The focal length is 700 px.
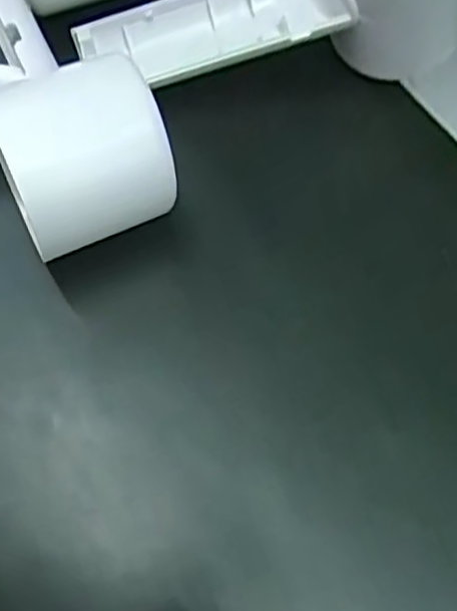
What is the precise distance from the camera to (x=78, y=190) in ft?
0.811

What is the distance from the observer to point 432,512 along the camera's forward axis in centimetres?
25.8

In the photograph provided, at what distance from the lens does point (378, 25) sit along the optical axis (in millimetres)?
280

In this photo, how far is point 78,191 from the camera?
0.248m

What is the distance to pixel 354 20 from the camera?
279 mm

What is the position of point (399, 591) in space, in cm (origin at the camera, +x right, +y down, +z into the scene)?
(6.3, 10.5, 24.6)

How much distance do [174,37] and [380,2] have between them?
0.259 feet

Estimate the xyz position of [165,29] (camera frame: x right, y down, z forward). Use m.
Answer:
(-0.025, -0.106, 0.297)

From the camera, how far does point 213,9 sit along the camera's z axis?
29.5cm

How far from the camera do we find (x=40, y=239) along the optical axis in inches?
10.53

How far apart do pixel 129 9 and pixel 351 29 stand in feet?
0.278

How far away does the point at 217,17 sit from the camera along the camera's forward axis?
29.5cm

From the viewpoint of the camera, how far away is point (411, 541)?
0.831 ft

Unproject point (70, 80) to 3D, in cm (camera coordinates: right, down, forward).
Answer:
(-5.1, -7.1, 23.9)
